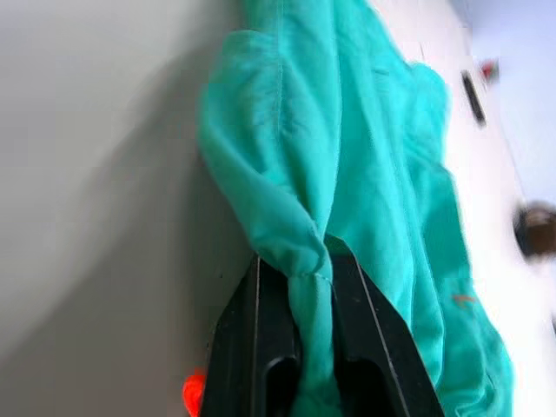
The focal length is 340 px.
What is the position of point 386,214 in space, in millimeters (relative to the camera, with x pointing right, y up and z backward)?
(35, -3, -110)

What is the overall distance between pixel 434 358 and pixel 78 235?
12.7cm

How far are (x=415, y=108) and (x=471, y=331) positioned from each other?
0.15m

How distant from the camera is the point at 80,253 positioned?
94 millimetres

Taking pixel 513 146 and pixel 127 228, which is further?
pixel 513 146

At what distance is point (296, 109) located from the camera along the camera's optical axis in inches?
3.50

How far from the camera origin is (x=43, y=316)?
0.09m

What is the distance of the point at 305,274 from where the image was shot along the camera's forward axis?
64mm

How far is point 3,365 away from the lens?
7.9 centimetres

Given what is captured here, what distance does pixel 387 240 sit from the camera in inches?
4.23

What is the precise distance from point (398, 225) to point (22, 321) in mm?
110

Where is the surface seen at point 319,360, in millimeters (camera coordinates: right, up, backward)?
(7, -27, -59)

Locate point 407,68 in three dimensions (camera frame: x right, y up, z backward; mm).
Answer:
(89, 95, -234)

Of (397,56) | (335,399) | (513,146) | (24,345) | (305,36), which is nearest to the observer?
(335,399)

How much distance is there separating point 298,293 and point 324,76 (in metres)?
0.07

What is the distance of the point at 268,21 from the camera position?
11.6 centimetres

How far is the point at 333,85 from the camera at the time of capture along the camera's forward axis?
10.6cm

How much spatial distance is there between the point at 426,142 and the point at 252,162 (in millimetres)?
177

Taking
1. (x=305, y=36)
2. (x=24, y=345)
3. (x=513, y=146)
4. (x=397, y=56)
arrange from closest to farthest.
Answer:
1. (x=24, y=345)
2. (x=305, y=36)
3. (x=397, y=56)
4. (x=513, y=146)

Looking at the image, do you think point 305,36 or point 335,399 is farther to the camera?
point 305,36

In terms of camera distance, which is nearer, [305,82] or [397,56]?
[305,82]

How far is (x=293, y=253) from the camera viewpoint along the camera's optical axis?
6.5cm

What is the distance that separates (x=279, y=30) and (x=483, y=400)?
0.15 meters
